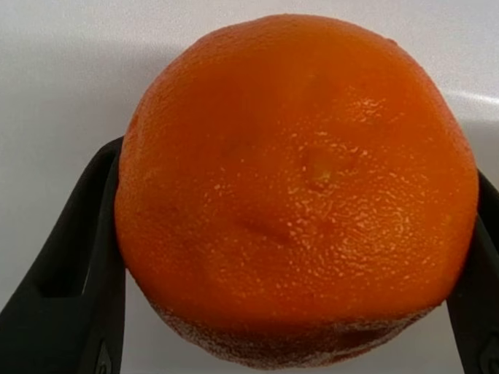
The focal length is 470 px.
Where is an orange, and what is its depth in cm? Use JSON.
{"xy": [298, 195], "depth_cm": 6.9}
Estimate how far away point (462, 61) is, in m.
0.15
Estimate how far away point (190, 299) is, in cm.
7.4
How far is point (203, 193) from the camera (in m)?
0.07
